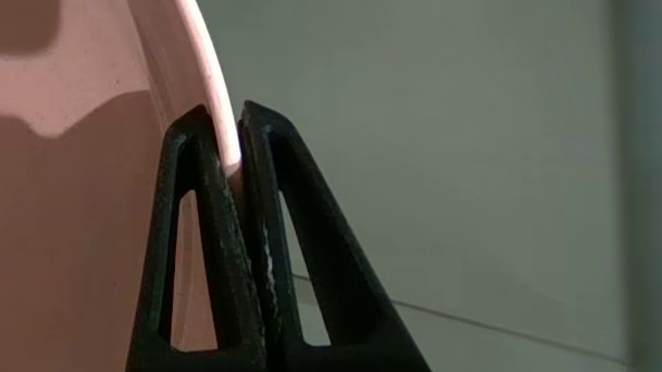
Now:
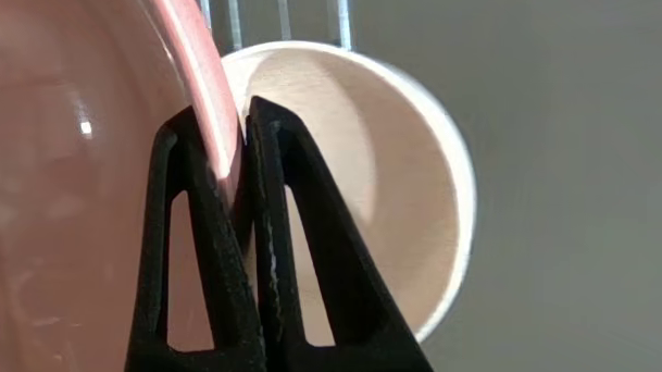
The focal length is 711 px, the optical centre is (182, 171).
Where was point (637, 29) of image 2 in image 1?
out of view
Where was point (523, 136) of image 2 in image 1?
out of view
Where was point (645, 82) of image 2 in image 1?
out of view
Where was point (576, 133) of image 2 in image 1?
out of view
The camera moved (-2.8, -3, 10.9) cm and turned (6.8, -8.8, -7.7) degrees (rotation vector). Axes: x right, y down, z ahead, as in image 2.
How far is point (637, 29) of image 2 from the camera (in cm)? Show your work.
Same point in image 1: out of view, so can't triangulate
Estimated depth ≈ 26.9 cm
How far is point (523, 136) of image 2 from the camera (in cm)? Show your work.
Same point in image 1: out of view, so can't triangulate
Estimated depth ≈ 32.1 cm
